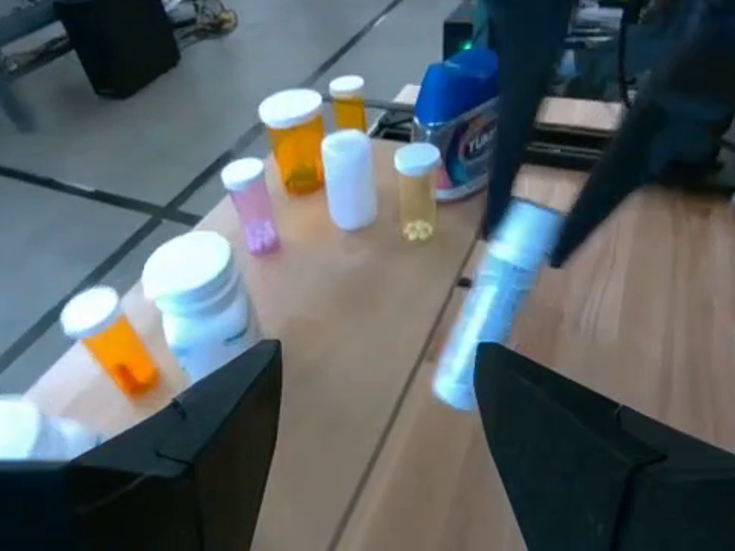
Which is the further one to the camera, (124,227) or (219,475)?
(124,227)

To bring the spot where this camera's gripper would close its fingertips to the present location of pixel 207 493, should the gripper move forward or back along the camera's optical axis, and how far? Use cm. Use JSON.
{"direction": "back", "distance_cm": 5.0}

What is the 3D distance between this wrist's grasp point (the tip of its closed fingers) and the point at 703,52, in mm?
114

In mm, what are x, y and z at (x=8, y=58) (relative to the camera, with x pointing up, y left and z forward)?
(1225, 2029, 2683)

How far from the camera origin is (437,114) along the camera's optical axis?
12.21 inches

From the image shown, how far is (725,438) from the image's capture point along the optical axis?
371 millimetres

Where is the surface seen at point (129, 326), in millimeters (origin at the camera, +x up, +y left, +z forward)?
(-26, 120, 243)

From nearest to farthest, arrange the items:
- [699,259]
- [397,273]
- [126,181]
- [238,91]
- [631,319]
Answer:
1. [397,273]
2. [631,319]
3. [699,259]
4. [126,181]
5. [238,91]

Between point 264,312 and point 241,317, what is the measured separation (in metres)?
0.085

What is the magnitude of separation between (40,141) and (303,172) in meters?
2.877

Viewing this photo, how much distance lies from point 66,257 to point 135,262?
0.319 metres

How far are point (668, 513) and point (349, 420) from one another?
197 mm

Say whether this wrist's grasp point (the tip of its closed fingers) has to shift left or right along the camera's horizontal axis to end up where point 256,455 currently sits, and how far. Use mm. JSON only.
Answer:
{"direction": "left", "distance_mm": 23}

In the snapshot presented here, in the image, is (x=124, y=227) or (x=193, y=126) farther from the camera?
(x=193, y=126)

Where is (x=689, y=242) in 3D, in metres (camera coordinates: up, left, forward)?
(0.033, -0.328, 0.518)

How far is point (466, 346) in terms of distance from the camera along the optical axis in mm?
158

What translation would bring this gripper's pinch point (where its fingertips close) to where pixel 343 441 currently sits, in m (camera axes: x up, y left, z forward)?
(-0.059, 0.016, 0.125)

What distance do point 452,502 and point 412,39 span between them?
3132mm

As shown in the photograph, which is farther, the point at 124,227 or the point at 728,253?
the point at 124,227

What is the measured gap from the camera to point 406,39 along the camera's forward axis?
3.050 meters

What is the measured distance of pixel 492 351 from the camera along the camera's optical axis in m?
0.102

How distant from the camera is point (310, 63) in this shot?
9.629 ft

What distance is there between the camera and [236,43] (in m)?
3.315

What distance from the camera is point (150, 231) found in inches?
76.02

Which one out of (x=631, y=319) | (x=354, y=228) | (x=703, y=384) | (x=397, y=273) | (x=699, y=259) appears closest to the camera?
(x=397, y=273)

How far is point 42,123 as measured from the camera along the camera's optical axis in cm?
273.3

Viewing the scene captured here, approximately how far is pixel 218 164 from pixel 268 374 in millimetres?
2312
